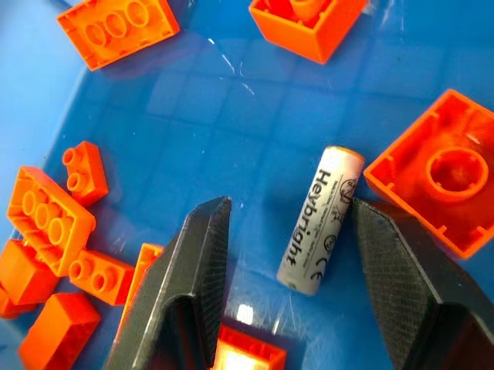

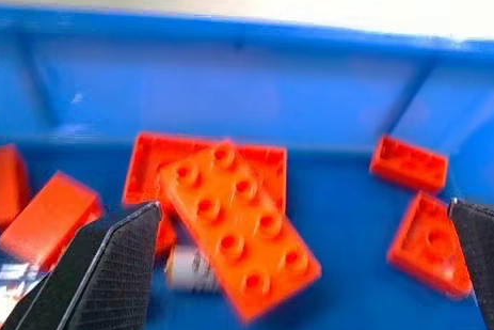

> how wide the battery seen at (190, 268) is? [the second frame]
1.6 centimetres.
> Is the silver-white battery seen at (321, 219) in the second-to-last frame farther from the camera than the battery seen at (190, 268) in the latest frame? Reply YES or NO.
NO.
